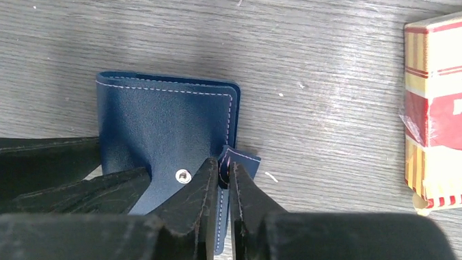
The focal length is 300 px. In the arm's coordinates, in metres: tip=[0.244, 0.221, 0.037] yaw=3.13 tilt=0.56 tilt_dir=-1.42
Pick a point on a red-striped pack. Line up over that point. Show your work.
Red-striped pack: at (460, 118)
Where the gripper would land: (224, 165)
Gap right in the image ~ 0.113 m
Gap up in the image ~ 0.027 m
Image right, in the arm's axes = (cos(yaw), sin(yaw)) = (cos(3.13), sin(3.13)) = (-1.000, 0.012)
Image up, in the arm's axes = (-sin(yaw), cos(yaw)) = (-0.012, -1.000)
Move = gap right * image right + gap up * image up = 0.113 * (-1.000, 0.012) + 0.027 * (-0.012, -1.000) = (-0.113, -0.026) m
Target = tip + move = (0.244, 0.221) + (-0.113, -0.026) = (0.131, 0.195) m
Length of the move = sqrt((-0.113)**2 + (-0.026)**2) = 0.116 m
Lined up before moving (within 0.02 m)? 0.116 >= 0.02, so no
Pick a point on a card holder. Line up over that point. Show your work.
Card holder: at (168, 116)
Where the gripper would land: (224, 165)
Gap right in the image ~ -0.029 m
Gap up in the image ~ 0.023 m
Image right, in the arm's axes = (cos(yaw), sin(yaw)) = (cos(3.13), sin(3.13)) = (-1.000, 0.012)
Image up, in the arm's axes = (-sin(yaw), cos(yaw)) = (-0.012, -1.000)
Move = gap right * image right + gap up * image up = -0.029 * (-1.000, 0.012) + 0.023 * (-0.012, -1.000) = (0.029, -0.023) m
Target = tip + move = (0.244, 0.221) + (0.029, -0.023) = (0.273, 0.198) m
Length of the move = sqrt(0.029**2 + (-0.023)**2) = 0.037 m
Lined up before moving (within 0.02 m)? 0.037 >= 0.02, so no
